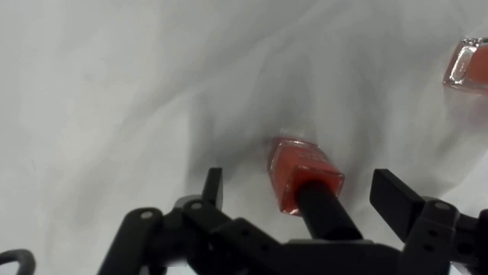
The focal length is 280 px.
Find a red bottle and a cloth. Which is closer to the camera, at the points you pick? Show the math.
Red bottle: pixel (299, 162), depth ≈ 13.9 cm
Cloth: pixel (153, 86), depth ≈ 16.2 cm
Depths: 13.9 < 16.2
Closer to the camera: red bottle
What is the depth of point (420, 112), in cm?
16.9
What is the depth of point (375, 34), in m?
0.157
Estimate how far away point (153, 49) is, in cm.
15.6
